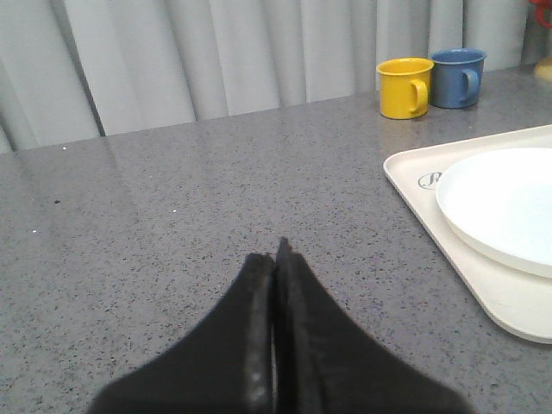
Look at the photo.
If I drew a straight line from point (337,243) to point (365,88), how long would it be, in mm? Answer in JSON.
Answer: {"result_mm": 429}
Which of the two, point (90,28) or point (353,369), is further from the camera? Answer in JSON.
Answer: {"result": "point (90,28)"}
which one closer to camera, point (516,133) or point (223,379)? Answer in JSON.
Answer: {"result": "point (223,379)"}
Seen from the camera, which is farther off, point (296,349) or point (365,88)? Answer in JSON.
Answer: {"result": "point (365,88)"}
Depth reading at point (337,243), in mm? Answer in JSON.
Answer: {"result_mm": 382}
